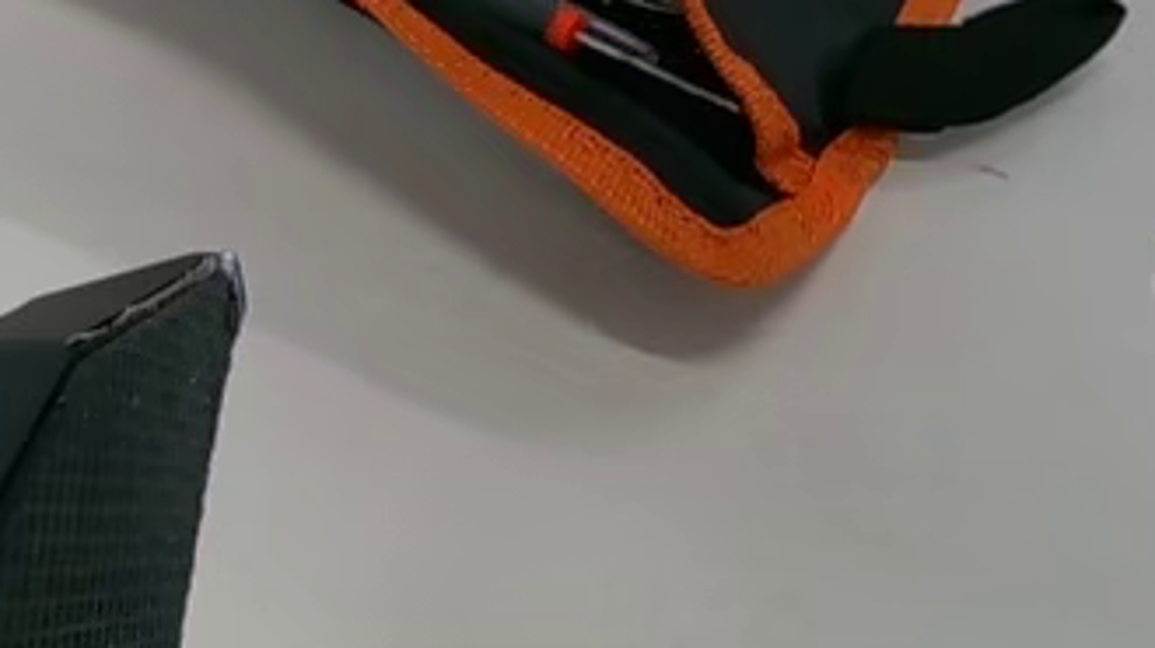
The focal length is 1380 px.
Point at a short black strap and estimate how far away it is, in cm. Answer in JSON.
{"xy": [918, 75], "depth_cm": 23.1}
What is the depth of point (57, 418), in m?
0.07
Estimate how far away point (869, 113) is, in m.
0.23
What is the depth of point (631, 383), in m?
0.20
